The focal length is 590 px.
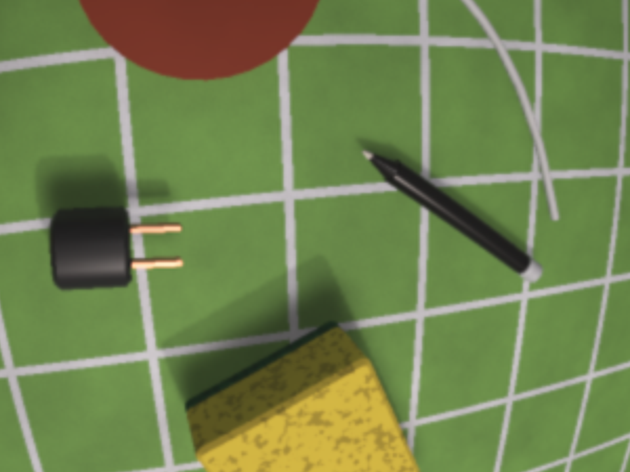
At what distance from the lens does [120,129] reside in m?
0.201

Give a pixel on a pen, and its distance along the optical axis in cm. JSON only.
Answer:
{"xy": [456, 215], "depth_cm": 24.1}

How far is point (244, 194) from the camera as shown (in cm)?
22.2

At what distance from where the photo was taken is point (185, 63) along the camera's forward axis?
19.8 cm

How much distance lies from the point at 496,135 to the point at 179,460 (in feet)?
0.653

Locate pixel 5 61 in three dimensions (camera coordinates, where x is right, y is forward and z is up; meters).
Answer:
(-0.106, 0.181, 0.063)

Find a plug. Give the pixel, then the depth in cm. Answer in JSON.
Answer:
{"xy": [99, 248], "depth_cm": 18.2}

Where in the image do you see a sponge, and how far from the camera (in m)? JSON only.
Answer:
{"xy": [313, 460], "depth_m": 0.218}

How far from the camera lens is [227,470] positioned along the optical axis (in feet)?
0.681

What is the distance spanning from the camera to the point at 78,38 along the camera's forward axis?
18.8cm

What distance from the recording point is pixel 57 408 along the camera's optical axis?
0.720 ft

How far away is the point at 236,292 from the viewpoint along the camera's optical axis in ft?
0.758

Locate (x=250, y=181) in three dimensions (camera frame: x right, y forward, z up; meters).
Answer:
(-0.024, 0.221, 0.021)

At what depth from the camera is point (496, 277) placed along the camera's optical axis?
0.884 ft
